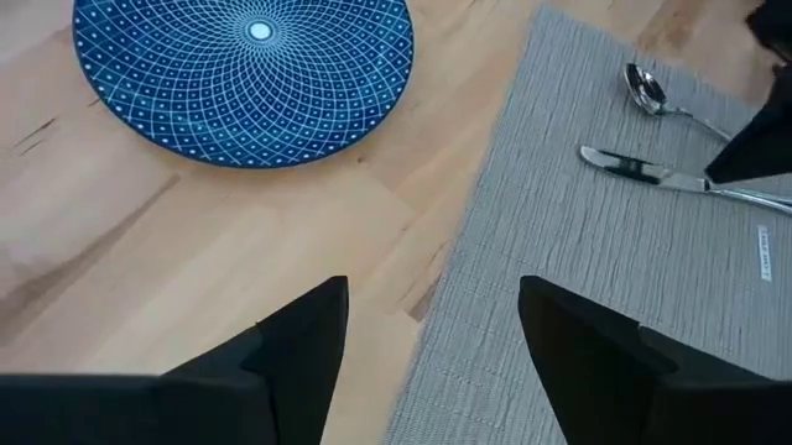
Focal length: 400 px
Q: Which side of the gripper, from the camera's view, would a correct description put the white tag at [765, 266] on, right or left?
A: Right.
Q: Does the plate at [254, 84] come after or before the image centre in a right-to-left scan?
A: After.
